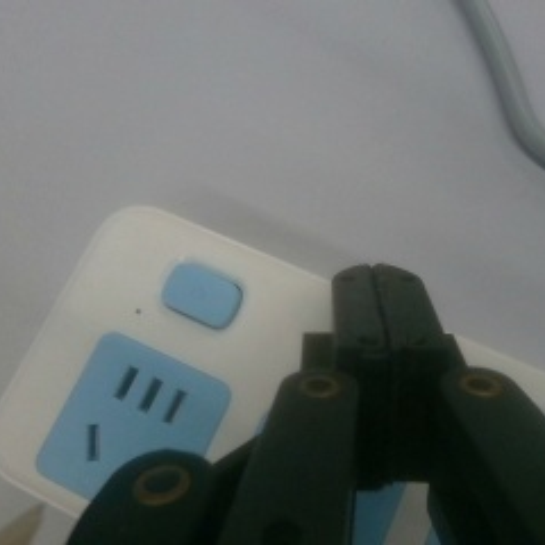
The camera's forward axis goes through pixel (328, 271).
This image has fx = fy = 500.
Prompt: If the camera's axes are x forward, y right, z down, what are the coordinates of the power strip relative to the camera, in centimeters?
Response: [11.3, -3.7, 1.8]

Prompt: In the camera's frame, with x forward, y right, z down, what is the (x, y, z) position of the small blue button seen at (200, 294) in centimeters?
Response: [11.5, -3.0, 0.5]

